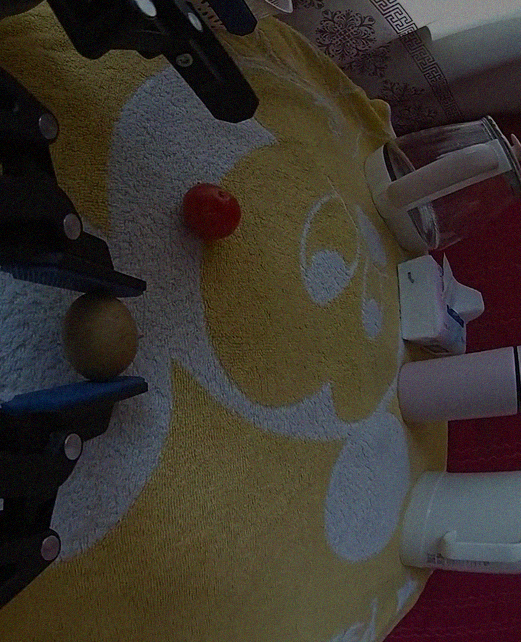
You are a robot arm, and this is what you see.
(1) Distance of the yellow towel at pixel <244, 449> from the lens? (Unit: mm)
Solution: 166 mm
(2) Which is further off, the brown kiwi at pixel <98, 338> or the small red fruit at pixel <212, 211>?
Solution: The small red fruit
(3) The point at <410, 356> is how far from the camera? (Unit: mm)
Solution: 356 mm
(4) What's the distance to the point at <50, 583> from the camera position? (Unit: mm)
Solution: 82 mm
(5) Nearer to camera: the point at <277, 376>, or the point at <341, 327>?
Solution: The point at <277, 376>
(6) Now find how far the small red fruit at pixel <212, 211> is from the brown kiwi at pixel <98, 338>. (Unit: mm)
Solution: 86 mm
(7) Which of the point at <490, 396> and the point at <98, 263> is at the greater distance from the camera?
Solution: The point at <490, 396>
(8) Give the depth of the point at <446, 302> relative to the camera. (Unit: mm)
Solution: 339 mm
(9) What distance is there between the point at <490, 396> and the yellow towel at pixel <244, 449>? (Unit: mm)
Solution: 238 mm
